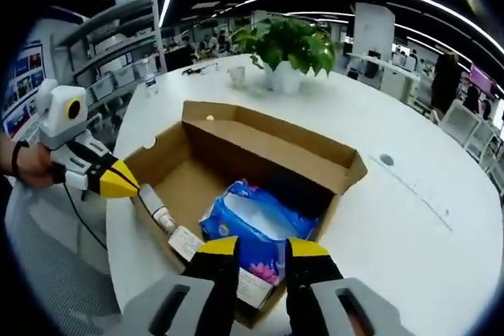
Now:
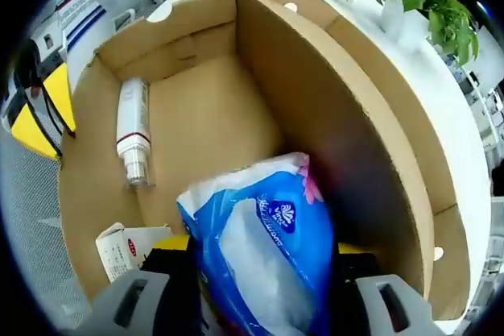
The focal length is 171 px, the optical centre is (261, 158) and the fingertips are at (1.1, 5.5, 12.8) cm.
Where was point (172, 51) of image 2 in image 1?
[162, 163]
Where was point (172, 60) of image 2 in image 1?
[163, 169]
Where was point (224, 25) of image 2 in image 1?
[183, 142]
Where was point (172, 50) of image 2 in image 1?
[162, 162]
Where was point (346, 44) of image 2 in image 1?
[247, 121]
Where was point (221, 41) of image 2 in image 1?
[184, 151]
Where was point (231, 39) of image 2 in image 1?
[189, 148]
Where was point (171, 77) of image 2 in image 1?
[164, 180]
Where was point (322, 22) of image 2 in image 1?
[229, 116]
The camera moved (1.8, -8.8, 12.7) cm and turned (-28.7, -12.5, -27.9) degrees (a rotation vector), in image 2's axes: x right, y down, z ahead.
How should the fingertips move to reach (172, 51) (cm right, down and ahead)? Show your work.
Same point in image 1: (162, 163)
Lens distortion: too large to triangulate
Estimated depth ≈ 13.6 cm
Right of the camera ≈ -9.4 cm
Down from the camera ≈ -11.4 cm
From the fingertips = (right, down, depth) − fingertips = (-9.4, -11.4, 13.6) − (1.1, 5.5, 12.8) = (-10.5, -16.9, 0.8) cm
Would closing now pinch that exact spot? no
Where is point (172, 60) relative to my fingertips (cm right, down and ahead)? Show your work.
Same point in image 1: (163, 169)
Lens distortion: significant, but it mostly cancels in the depth
With the camera's turn undone = (163, 169) rotated by (28.7, 12.5, 27.9) degrees = (224, 41)
Shift in x = 224 − 172 = 52 px
Pixels from centre = 224 − 261 = -37 px
Depth = (focal length × move right − pixels from centre × move ahead) / shift = (171 × 1.8 − (-37) × 12.7) / 52 = (307.8 − (-469.9)) / 52 = 777.7 / 52 = 15.0 cm
Right of the camera ≈ -10.0 cm
Down from the camera ≈ -11.1 cm
From the fingertips = (right, down, depth) − fingertips = (-10.0, -11.1, 15.0) − (1.1, 5.5, 12.8) = (-11.1, -16.6, 2.2) cm
Would closing now pinch that exact spot? no
